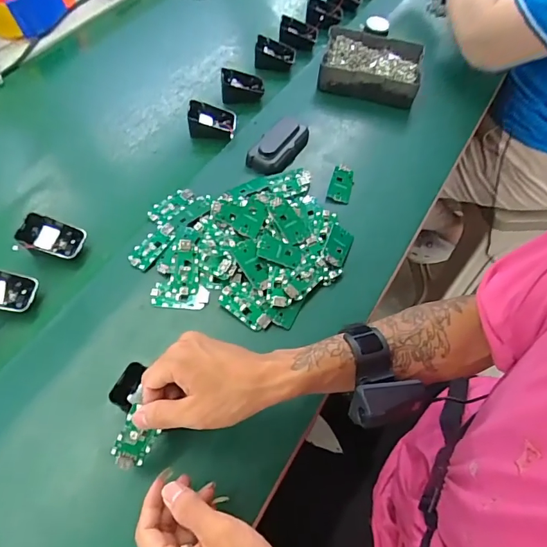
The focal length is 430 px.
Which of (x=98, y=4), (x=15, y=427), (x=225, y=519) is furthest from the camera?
(x=98, y=4)

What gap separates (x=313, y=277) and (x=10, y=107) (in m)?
0.554

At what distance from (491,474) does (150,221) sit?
1.487ft

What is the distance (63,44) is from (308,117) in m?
0.470

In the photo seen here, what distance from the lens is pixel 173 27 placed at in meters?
0.906

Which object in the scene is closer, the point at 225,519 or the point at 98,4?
the point at 225,519

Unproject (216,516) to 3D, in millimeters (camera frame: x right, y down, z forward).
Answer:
(-42, 179, 315)

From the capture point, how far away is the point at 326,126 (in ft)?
2.229

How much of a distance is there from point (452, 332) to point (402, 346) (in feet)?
0.172

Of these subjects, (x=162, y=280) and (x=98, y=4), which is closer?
(x=162, y=280)

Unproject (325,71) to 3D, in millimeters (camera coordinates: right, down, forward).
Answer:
(83, -319, 688)

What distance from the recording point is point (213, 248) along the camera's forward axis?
498 mm

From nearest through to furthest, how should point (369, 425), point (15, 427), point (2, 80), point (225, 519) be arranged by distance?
1. point (225, 519)
2. point (369, 425)
3. point (15, 427)
4. point (2, 80)

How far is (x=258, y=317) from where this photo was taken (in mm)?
487

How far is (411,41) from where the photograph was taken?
76.1 centimetres

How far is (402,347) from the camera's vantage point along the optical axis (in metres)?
0.394

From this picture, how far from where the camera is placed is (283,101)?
0.697 m

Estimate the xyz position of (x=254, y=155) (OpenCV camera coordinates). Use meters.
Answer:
(-0.027, -0.163, 0.601)

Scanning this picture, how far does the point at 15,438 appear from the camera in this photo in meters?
0.425

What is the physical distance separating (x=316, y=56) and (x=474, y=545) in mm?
749

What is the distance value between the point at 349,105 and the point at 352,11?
27.7cm

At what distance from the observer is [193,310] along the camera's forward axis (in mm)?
496

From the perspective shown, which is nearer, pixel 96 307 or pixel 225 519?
pixel 225 519
